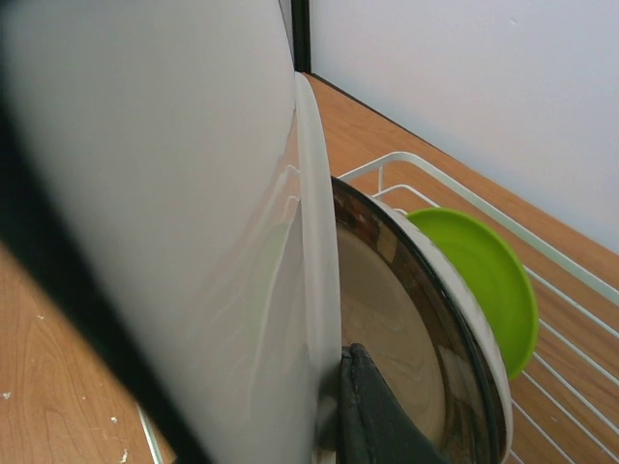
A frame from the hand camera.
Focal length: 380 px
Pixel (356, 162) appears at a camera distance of 23 inches.
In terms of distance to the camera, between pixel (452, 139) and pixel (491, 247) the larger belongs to pixel (452, 139).
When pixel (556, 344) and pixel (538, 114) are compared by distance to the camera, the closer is pixel (556, 344).
